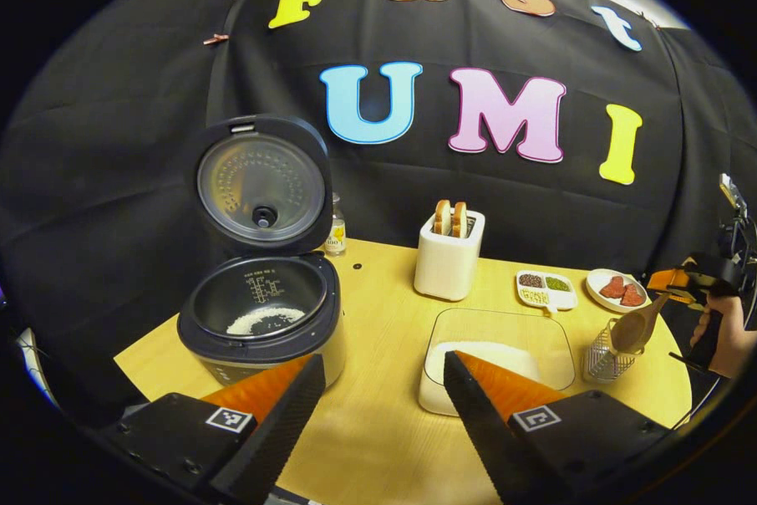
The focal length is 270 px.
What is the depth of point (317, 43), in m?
0.688
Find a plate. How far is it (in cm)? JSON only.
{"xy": [596, 281], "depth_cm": 57.4}
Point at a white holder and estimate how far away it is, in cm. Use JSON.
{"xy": [448, 253], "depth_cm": 52.7}
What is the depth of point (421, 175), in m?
0.786
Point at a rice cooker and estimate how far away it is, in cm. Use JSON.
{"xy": [262, 312], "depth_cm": 44.0}
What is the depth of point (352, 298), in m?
0.582
